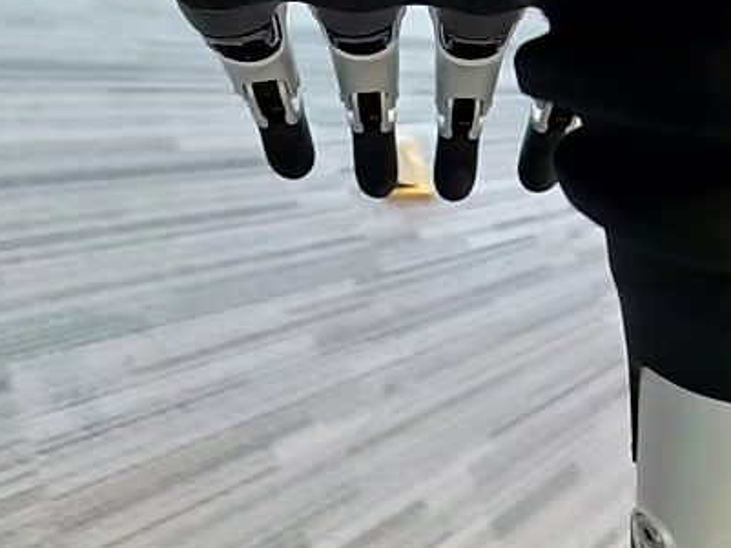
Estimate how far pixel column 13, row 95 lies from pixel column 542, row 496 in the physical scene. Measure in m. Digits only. 0.824
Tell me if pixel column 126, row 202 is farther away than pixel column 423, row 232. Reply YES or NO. NO
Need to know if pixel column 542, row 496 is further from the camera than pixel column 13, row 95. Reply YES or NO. YES
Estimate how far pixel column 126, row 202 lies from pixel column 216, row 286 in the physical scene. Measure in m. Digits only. 0.133
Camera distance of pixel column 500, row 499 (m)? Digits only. 0.759
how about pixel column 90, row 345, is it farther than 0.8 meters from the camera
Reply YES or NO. NO
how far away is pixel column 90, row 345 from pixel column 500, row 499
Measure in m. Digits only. 0.543
